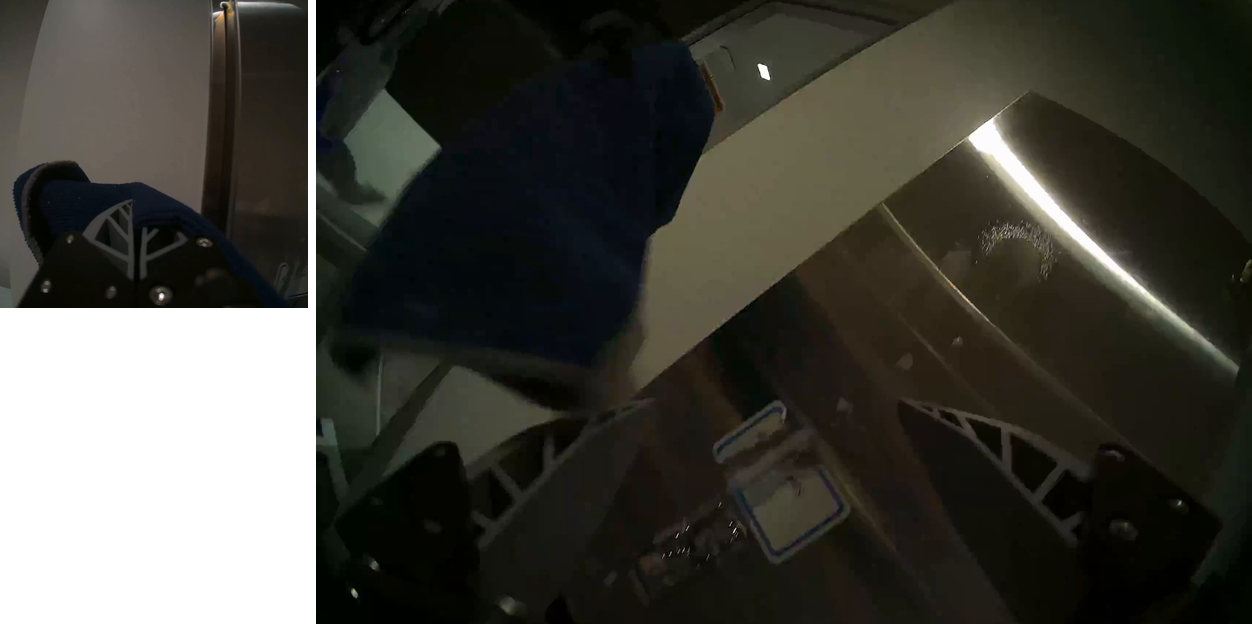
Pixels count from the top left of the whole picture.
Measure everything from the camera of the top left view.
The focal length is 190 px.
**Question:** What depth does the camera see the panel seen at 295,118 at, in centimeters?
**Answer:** 24.1 cm.

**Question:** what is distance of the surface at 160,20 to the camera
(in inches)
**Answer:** 11.4 in.

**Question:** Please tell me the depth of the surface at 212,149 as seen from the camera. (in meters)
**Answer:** 0.278 m.

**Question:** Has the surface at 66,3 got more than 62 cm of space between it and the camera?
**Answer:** No.

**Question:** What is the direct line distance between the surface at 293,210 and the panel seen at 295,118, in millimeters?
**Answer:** 120 mm.

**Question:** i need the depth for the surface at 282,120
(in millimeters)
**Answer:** 239 mm.

